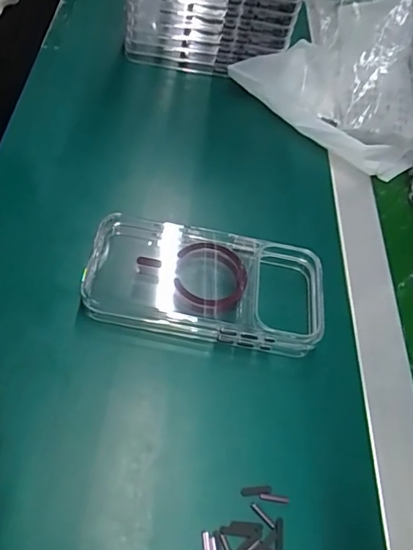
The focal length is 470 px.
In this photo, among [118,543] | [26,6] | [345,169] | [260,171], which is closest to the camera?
[118,543]

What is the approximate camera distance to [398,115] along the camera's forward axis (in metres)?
0.477

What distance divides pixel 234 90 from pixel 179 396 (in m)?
0.327

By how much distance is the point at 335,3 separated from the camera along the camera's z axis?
0.516 meters

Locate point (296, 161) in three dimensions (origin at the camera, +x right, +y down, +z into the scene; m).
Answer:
(0.092, -0.116, 0.497)

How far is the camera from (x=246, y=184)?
54.7cm

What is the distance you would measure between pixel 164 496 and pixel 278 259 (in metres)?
0.192

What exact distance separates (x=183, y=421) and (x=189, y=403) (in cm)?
1.3

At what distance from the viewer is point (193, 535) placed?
259 mm

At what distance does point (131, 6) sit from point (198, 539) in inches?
18.11

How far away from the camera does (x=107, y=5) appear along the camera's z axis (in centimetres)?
55.0

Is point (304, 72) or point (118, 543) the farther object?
point (304, 72)

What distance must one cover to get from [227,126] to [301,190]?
10.3cm

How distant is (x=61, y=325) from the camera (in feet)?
1.056

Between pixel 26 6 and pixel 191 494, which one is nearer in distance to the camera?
pixel 191 494

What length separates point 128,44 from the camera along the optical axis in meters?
0.498

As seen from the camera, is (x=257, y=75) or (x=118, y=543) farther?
(x=257, y=75)

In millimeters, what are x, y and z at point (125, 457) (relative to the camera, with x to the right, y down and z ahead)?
(-49, 111, 282)

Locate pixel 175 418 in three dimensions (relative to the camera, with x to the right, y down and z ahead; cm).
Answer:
(-2.0, 9.3, 30.3)

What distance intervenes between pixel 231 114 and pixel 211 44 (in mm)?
76

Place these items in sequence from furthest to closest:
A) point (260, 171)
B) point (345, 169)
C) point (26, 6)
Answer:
1. point (26, 6)
2. point (260, 171)
3. point (345, 169)

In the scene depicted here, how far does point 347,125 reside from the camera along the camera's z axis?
0.468 meters

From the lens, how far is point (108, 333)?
321 millimetres
